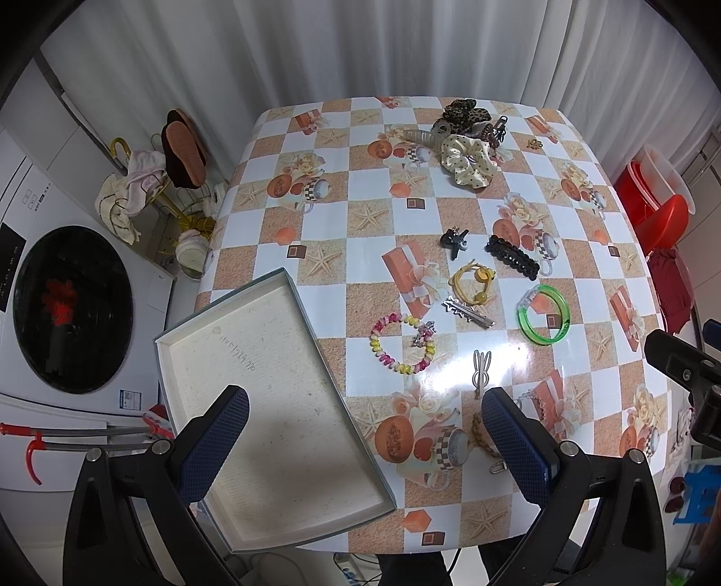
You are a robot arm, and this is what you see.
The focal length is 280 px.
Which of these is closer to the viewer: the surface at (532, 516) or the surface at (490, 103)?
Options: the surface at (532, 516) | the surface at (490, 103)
the surface at (532, 516)
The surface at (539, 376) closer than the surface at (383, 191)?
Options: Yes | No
Yes
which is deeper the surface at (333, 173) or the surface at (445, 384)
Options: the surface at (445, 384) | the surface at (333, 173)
the surface at (333, 173)
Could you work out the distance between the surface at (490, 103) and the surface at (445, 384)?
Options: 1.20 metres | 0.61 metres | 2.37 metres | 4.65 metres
0.61 metres
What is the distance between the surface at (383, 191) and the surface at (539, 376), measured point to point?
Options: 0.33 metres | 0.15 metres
0.33 metres
